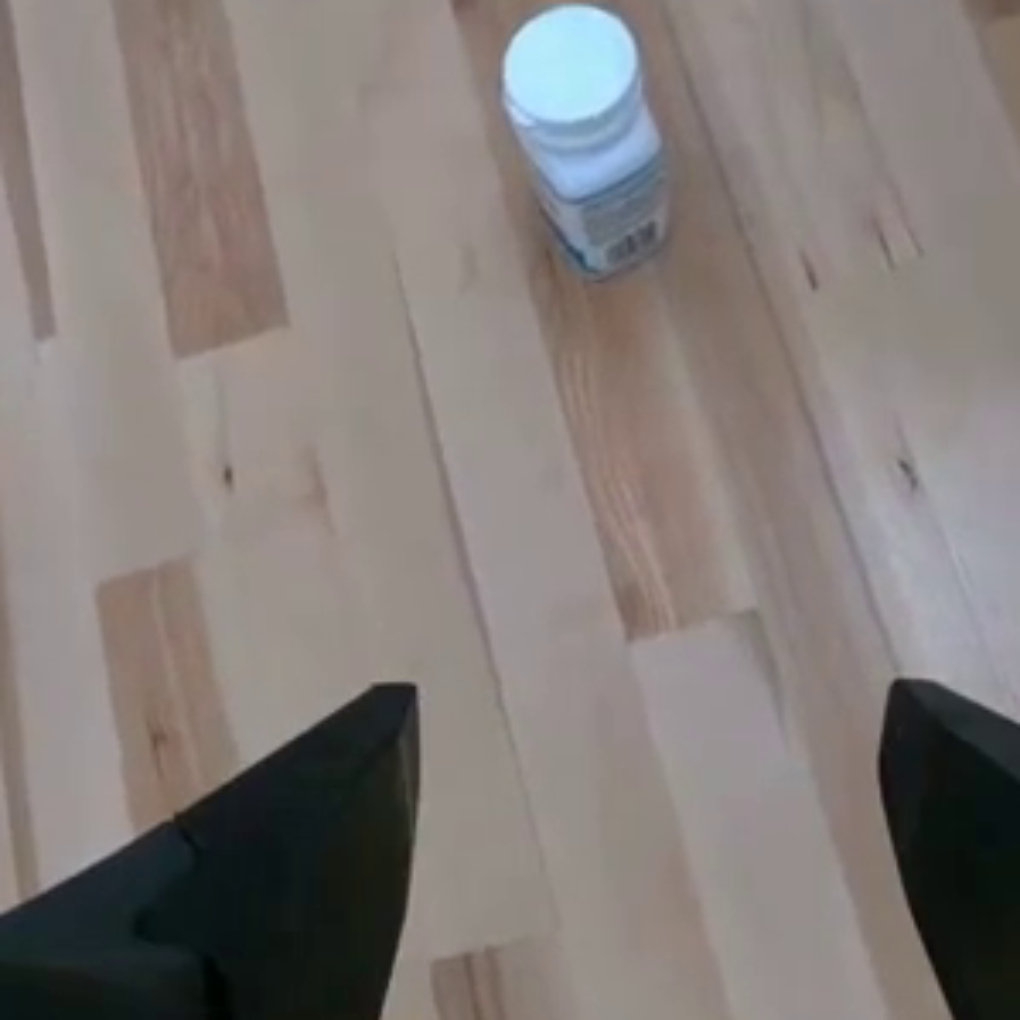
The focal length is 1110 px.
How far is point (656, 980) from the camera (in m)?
0.34
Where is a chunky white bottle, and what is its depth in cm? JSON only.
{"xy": [574, 86], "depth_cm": 31.8}
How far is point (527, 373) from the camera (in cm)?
39.0
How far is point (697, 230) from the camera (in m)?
0.39
